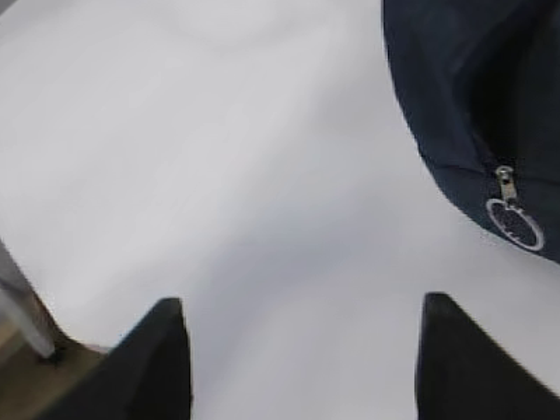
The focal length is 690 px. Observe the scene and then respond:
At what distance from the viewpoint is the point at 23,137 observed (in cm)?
61.8

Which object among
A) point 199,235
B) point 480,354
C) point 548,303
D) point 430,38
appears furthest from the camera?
point 199,235

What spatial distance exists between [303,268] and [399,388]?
3.84 inches

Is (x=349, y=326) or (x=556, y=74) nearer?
(x=556, y=74)

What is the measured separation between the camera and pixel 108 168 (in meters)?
0.55

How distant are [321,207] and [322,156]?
4.3 cm

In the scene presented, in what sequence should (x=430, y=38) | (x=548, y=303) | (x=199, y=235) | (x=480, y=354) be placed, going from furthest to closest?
(x=199, y=235), (x=548, y=303), (x=430, y=38), (x=480, y=354)

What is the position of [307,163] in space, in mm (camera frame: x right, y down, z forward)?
(18, -32, 461)

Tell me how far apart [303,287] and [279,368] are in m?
0.05

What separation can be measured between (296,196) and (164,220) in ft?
0.33

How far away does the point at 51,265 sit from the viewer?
0.51 metres

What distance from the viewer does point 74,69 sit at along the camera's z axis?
645 mm

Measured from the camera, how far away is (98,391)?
3.51 inches

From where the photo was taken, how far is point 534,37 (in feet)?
0.75

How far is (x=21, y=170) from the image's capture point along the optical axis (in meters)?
0.59

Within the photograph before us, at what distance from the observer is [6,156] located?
0.61m

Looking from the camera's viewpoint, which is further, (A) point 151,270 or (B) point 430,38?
(A) point 151,270

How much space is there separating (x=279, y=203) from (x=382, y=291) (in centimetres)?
10.2

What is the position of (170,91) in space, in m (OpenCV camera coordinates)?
(-0.090, -0.097, 0.566)

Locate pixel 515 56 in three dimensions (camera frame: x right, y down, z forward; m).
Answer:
(0.082, -0.053, 0.236)

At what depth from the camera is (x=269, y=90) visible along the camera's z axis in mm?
517

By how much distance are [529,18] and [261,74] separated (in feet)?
1.07

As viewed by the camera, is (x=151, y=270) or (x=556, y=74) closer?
(x=556, y=74)
